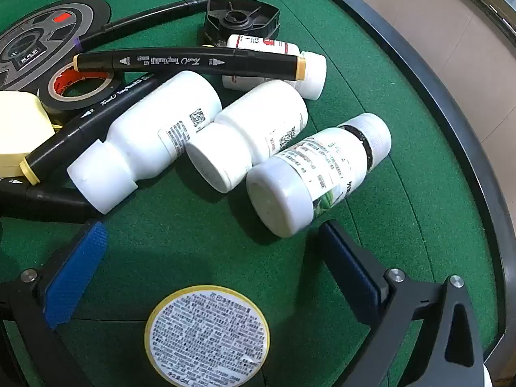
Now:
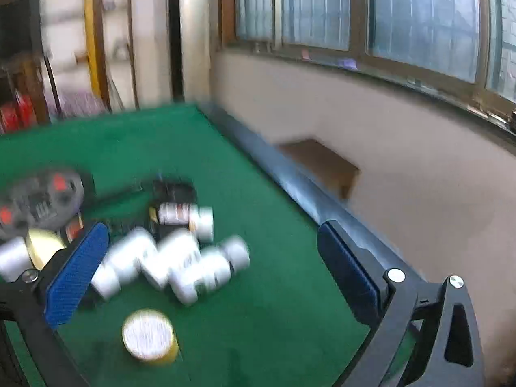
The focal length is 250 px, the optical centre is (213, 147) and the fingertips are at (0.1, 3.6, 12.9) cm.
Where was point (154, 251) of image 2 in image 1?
[219, 112]
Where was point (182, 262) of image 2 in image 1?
[278, 141]
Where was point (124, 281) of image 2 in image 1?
[148, 172]
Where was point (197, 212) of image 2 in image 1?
[296, 53]
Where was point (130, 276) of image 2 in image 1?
[159, 164]
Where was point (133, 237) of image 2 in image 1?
[175, 89]
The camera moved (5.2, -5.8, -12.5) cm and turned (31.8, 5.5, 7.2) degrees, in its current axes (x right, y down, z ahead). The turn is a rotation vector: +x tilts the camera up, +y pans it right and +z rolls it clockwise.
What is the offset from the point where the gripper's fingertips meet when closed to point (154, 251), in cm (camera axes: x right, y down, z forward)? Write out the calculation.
In image 1: (219, 112)
Lens distortion: too large to triangulate
Depth ≈ 23.5 cm
Right of the camera ≈ -6.0 cm
Down from the camera ≈ 10.7 cm
Offset = (right, down, depth) - fingertips = (-6.0, 10.7, 23.5) - (0.1, 3.6, 12.9) = (-6.1, 7.1, 10.6) cm
Would the fingertips close on that exact spot? no
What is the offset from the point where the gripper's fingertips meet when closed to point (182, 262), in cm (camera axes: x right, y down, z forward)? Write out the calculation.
In image 1: (278, 141)
Lens distortion: small
With the camera's turn undone = (278, 141) rotated by (-31.8, -5.5, -7.2) degrees = (268, 283)
Parallax in x = 268 - 182 = 86 px
Pixels from centre = 268 - 213 = 55 px
Depth = (focal length * move right - pixels from centre * move ahead) / parallax = (250 * 5.2 - 55 * (-12.5)) / 86 = (1300 - (-687.5)) / 86 = 1987.5 / 86 = 23.1 cm
Right of the camera ≈ -3.1 cm
Down from the camera ≈ 11.6 cm
Offset = (right, down, depth) - fingertips = (-3.1, 11.6, 23.1) - (0.1, 3.6, 12.9) = (-3.2, 8.0, 10.2) cm
Would the fingertips close on that exact spot? no
